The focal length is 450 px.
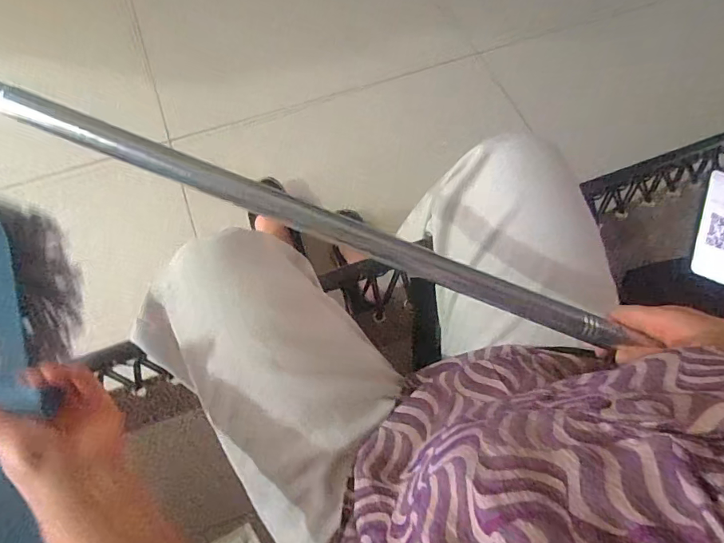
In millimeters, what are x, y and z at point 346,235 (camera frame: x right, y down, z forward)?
(-14, -30, 371)

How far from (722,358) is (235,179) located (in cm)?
35.3

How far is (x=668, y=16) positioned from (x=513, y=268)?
103.2 centimetres

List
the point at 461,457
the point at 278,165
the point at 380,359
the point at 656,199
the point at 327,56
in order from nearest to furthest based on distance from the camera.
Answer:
the point at 461,457
the point at 380,359
the point at 656,199
the point at 278,165
the point at 327,56

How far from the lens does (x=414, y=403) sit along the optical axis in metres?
0.417

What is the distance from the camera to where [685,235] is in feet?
2.012

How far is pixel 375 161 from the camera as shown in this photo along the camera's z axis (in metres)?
1.047

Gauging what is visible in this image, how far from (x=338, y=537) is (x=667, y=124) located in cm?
116.8

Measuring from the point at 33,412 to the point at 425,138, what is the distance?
955 millimetres

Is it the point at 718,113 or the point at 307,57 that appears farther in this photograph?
the point at 307,57

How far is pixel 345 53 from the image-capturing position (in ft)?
4.916

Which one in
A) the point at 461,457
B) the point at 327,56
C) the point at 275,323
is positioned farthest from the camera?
the point at 327,56

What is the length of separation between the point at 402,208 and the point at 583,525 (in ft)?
2.825

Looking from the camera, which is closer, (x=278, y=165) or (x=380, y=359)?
(x=380, y=359)

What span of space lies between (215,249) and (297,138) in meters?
0.599

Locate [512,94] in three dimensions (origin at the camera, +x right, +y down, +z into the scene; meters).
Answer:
(0.371, -0.439, 1.136)

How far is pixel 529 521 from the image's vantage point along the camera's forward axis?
186 mm

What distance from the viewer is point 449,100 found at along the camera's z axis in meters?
1.126

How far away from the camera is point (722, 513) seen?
6.01 inches

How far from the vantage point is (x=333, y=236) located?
372mm

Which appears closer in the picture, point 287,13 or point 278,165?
point 278,165

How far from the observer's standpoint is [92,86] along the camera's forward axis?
4.267 feet

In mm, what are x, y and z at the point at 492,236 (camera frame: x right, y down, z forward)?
(142, -38, 500)
